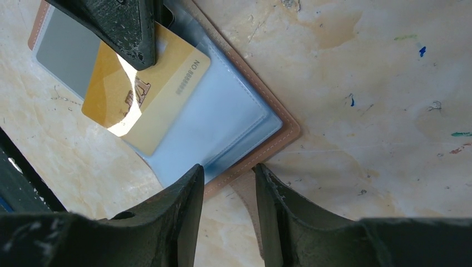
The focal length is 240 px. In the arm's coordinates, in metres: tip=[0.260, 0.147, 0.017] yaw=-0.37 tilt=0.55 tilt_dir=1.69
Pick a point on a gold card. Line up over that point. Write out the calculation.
Gold card: pixel (134, 100)
Going straight down, the gripper lands at: (230, 166)
Offset right in the picture: about -0.059 m
Offset up in the picture: about 0.039 m
Picture right, in the arm's axes = (cos(yaw), sin(yaw)) = (cos(-0.37), sin(-0.37)) = (0.932, -0.362)
Picture up, in the arm's axes = (-sin(yaw), cos(yaw)) = (0.362, 0.932)
Move = offset right * picture right + offset up * picture up = -0.059 * (0.932, -0.362) + 0.039 * (0.362, 0.932) = (-0.041, 0.058) m
New position = tip + move = (0.260, 0.147) + (-0.041, 0.058) = (0.219, 0.205) m
Distance to move = sqrt((-0.041)^2 + 0.058^2) = 0.071 m
Lined up to begin with (within 0.02 m)? 0.071 >= 0.02, so no
